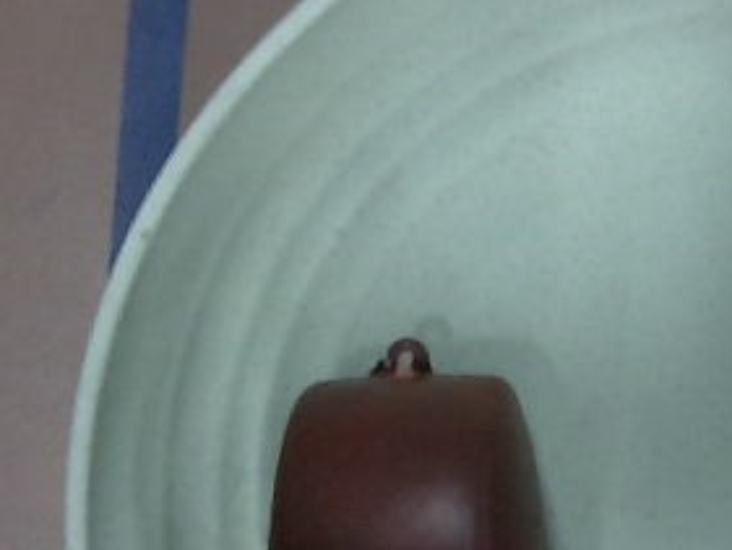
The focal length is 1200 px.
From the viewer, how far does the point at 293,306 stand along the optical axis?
0.609ft

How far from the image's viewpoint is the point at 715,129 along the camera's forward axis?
17.4cm

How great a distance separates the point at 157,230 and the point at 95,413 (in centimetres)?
2.8

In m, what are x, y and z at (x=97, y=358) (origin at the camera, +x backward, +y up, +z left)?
(-0.172, -0.012, 0.038)

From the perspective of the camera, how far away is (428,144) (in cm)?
17.9

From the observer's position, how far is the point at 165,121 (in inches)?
7.65

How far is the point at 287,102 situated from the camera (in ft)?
0.553

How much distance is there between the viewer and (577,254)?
180mm

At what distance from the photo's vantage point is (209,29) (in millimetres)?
191

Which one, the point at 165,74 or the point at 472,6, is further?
the point at 165,74

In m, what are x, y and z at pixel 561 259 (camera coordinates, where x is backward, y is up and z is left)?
(-0.181, 0.002, -0.029)

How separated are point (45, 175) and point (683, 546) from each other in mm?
117

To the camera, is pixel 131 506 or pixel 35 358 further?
pixel 35 358

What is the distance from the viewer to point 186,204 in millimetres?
170

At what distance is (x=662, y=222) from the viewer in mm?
177

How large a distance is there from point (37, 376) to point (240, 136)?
0.063 m

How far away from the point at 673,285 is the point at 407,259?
40 millimetres

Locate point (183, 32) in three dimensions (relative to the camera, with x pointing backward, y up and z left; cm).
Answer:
(-19.2, 3.9, 2.9)

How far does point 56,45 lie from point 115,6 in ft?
0.039

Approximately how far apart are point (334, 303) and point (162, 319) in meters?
0.027

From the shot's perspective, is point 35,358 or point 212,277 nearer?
point 212,277
